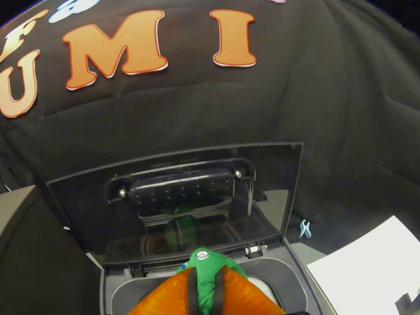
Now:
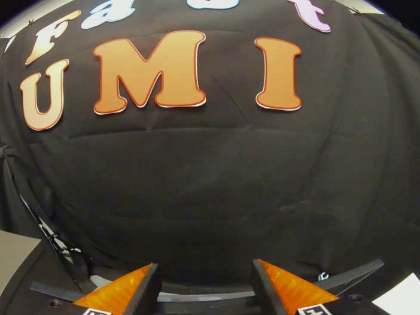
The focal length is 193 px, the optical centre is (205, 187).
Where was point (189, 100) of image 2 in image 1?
[152, 65]
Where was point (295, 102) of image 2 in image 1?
[250, 59]
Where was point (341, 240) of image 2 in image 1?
[313, 183]
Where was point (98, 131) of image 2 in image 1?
[71, 104]
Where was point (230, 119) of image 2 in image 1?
[191, 77]
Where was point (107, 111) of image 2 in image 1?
[79, 85]
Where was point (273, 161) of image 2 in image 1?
[234, 111]
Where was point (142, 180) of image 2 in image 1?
[117, 142]
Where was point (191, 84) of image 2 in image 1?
[153, 53]
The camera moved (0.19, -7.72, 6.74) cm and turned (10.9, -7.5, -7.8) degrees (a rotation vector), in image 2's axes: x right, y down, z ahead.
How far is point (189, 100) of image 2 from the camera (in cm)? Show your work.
Match in image 1: (152, 65)
Lens distortion: too large to triangulate
Estimated depth ≈ 56.4 cm
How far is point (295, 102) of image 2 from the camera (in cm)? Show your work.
Match in image 1: (250, 59)
Lens distortion: too large to triangulate
Estimated depth ≈ 56.8 cm
